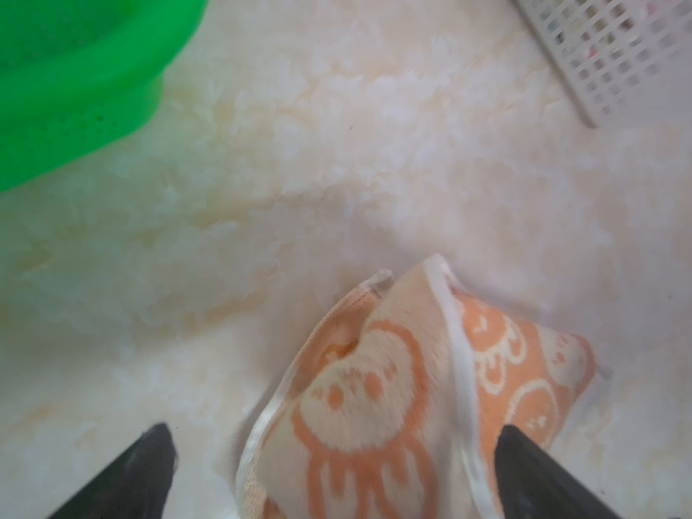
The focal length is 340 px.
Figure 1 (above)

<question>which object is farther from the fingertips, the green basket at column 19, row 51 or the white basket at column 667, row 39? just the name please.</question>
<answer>the white basket</answer>
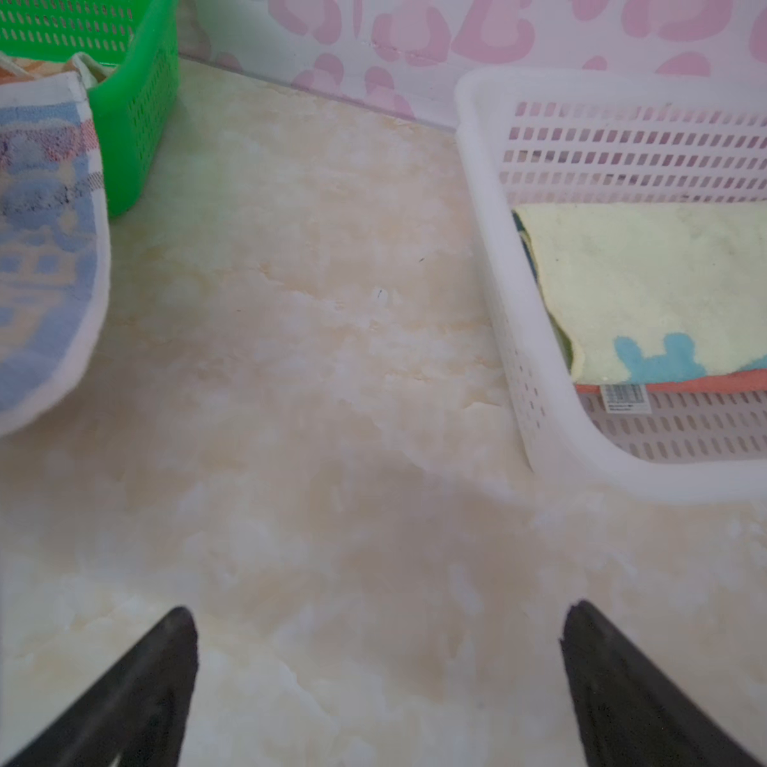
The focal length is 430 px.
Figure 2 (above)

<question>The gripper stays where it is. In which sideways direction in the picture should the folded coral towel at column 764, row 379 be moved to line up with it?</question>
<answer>left</answer>
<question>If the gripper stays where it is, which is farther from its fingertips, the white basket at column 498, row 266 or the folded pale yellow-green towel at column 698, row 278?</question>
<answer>the folded pale yellow-green towel</answer>
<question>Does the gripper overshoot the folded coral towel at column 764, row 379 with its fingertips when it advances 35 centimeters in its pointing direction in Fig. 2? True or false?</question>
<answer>true</answer>
